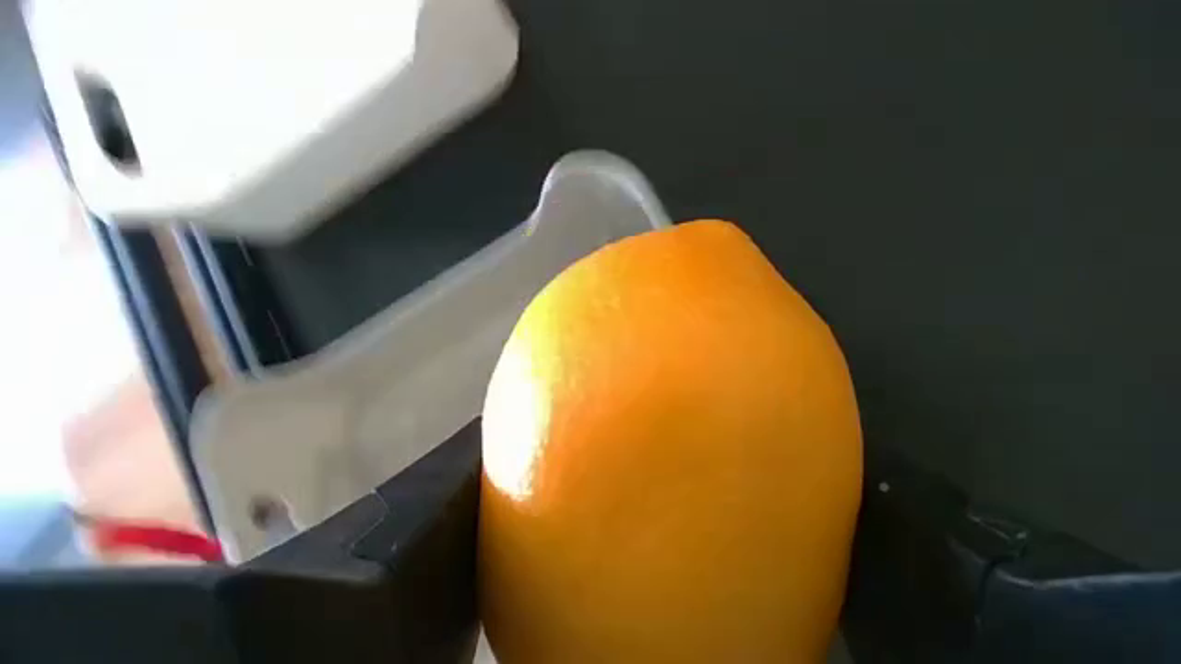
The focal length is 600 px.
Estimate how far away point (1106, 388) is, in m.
0.204
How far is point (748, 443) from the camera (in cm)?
6.9
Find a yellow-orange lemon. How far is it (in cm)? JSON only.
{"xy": [674, 443], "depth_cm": 6.9}
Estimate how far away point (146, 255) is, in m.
0.331
